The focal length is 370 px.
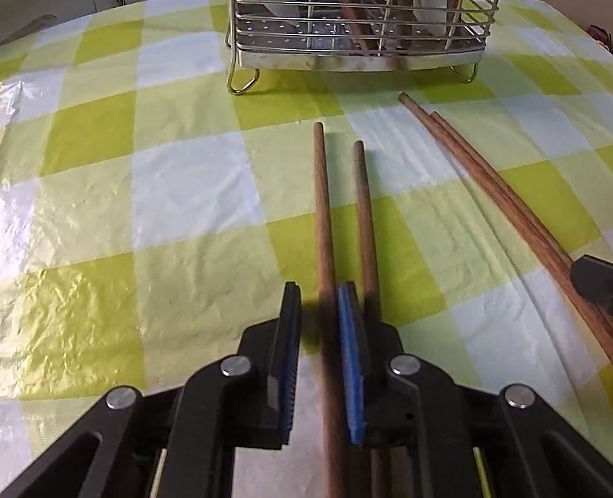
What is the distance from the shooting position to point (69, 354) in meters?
0.118

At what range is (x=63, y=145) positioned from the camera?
171 mm

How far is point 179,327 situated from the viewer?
5.06 inches

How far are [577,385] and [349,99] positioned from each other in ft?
0.615

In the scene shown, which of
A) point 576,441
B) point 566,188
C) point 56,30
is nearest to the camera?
point 576,441

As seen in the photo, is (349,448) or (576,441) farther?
(349,448)

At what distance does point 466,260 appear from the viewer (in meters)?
0.149

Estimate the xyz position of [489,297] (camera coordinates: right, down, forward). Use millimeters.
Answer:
(75, 21, 140)

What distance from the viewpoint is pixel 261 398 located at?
76 mm

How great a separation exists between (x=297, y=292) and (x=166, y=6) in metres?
0.293

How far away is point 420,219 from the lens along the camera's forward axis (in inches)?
6.23

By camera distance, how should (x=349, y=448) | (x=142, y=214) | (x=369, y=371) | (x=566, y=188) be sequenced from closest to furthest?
1. (x=369, y=371)
2. (x=349, y=448)
3. (x=142, y=214)
4. (x=566, y=188)

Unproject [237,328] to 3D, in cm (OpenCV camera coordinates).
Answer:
(-2.4, 2.9, 13.0)

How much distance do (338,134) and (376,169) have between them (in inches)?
1.12

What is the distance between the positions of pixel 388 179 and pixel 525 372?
4.16 inches

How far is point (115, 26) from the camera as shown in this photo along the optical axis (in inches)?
9.57

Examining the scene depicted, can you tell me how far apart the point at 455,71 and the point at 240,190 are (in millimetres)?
174

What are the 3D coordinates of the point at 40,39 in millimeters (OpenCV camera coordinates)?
(-251, -183, 239)

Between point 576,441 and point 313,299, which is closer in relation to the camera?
point 576,441

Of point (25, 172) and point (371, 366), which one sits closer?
point (371, 366)

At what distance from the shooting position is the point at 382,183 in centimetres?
16.7

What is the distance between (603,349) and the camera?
0.127 metres

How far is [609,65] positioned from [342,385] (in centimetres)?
44.9
